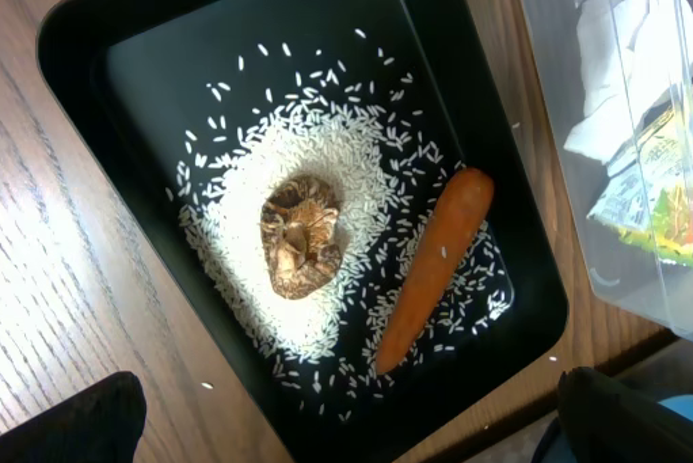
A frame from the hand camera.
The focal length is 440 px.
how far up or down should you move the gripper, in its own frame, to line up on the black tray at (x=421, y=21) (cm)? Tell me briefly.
You'd move 7.3cm up.
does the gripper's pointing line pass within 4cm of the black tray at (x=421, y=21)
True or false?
False
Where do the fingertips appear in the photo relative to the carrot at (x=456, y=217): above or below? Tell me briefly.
In the photo, the fingertips are below the carrot at (x=456, y=217).
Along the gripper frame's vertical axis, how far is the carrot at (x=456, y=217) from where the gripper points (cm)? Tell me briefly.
It's 2.9cm down.
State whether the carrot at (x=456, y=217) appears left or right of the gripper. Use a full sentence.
With respect to the fingers, the carrot is located on the right.
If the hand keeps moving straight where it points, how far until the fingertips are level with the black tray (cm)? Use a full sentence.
The black tray lies ahead of the gripper tips, along the gripper axis, by 20.3cm.
